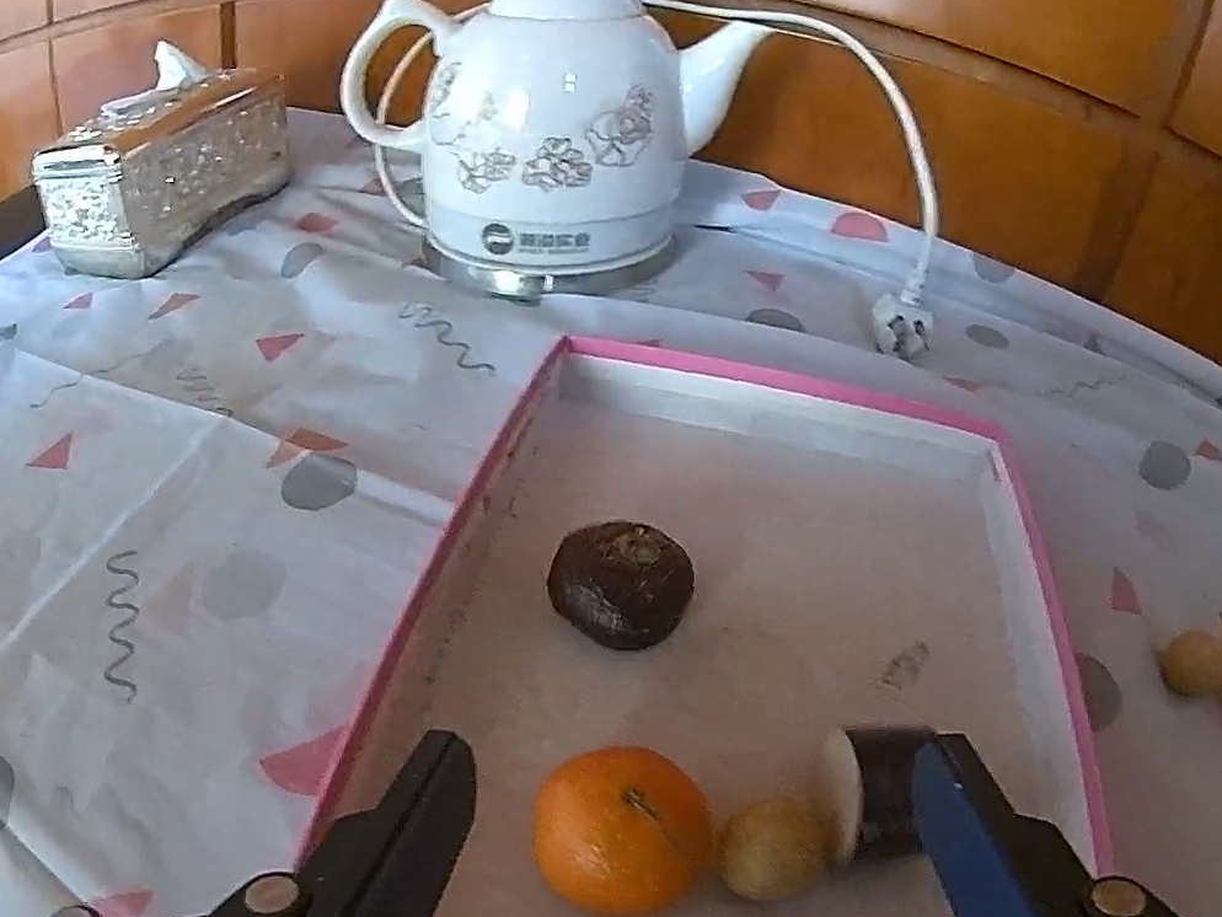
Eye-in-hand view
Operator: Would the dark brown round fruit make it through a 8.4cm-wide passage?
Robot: Yes
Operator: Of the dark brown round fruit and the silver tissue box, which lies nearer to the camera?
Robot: The dark brown round fruit
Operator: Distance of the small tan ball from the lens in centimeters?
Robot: 16.1cm
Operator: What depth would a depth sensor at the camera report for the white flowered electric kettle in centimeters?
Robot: 32.3cm
